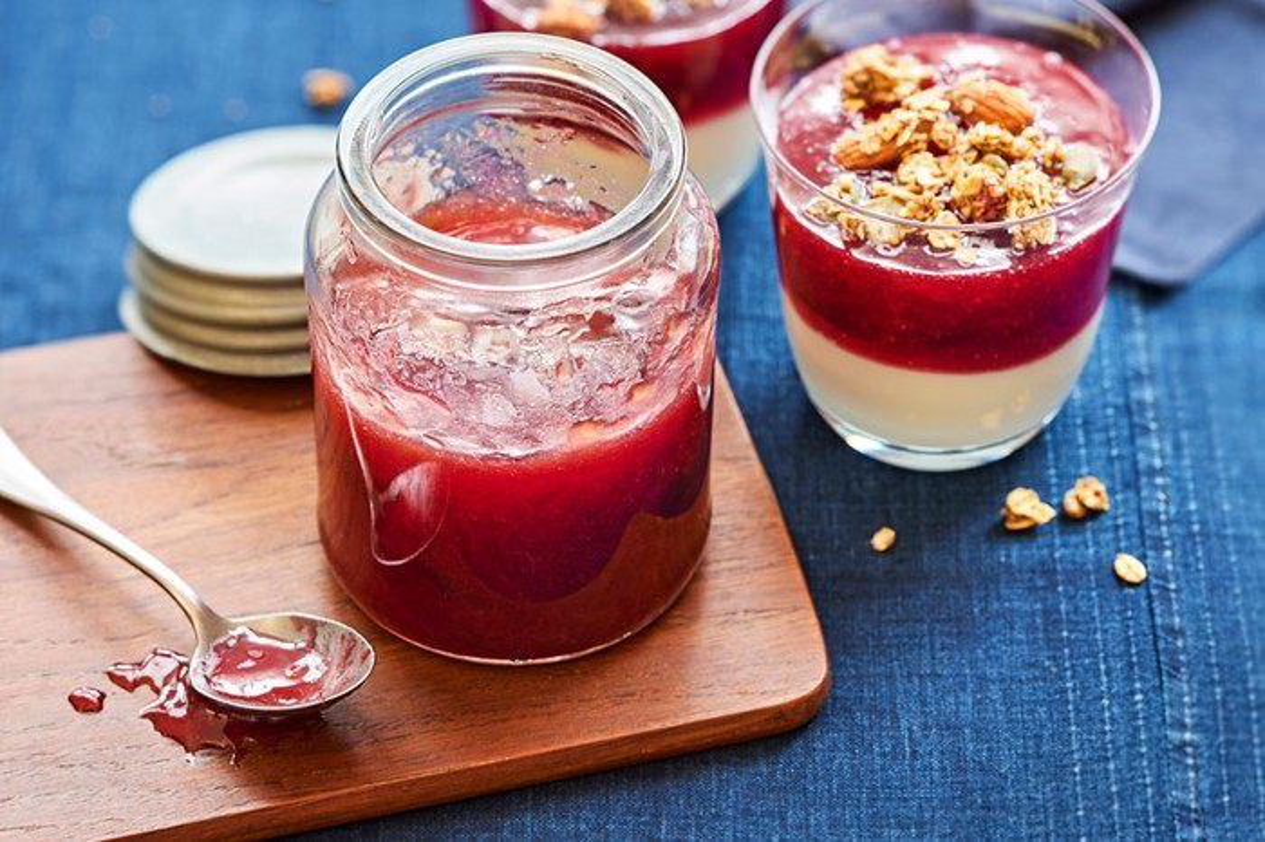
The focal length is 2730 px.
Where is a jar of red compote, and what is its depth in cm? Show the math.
Location: (514, 349)
Edges: (508, 35), (514, 658)
Apparent size = √((514 − 508)² + (658 − 35)²) = 623 px
True size ≈ 13.9 cm
Depth = focal length × true size / apparent size = 2730 × 13.9 / 623 = 60.9 cm
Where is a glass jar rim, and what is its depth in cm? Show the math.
Location: (537, 65)
Edges: (338, 145), (682, 138)
Apparent size = √((682 − 338)² + (145 − 138)²) = 344 px
True size ≈ 7.6 cm
Depth = focal length × true size / apparent size = 2730 × 7.6 / 344 = 60.3 cm
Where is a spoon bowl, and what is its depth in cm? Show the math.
Location: (281, 664)
Edges: (188, 673), (373, 656)
Apparent size = √((373 − 188)² + (673 − 656)²) = 186 px
True size ≈ 4.2 cm
Depth = focal length × true size / apparent size = 2730 × 4.2 / 186 = 61.6 cm
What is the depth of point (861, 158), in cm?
65.9
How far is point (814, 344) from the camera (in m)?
0.683
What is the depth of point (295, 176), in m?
0.732
